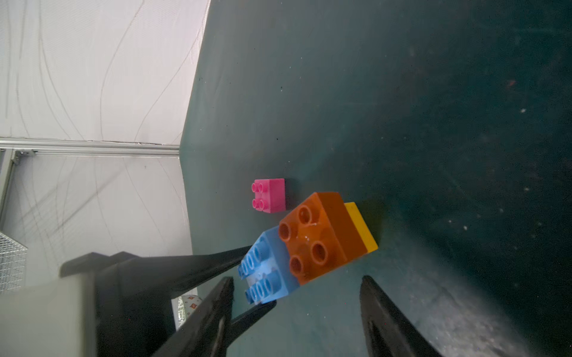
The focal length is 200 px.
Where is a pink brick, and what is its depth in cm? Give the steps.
Location: (269, 201)
Edges: (267, 179), (269, 212)
Size in pixels = sqrt((269 - 267)^2 + (212 - 179)^2) = 33 px
Physical size ≈ 3.2 cm
Depth = focal length * physical size / size in pixels = 200 * 3.2 / 33 = 19.4 cm
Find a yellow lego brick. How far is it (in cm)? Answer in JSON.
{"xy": [372, 244], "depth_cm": 13.0}
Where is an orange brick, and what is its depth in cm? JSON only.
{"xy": [318, 233], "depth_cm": 9.0}
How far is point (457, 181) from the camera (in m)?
0.098
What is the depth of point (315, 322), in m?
0.176
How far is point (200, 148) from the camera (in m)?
0.503
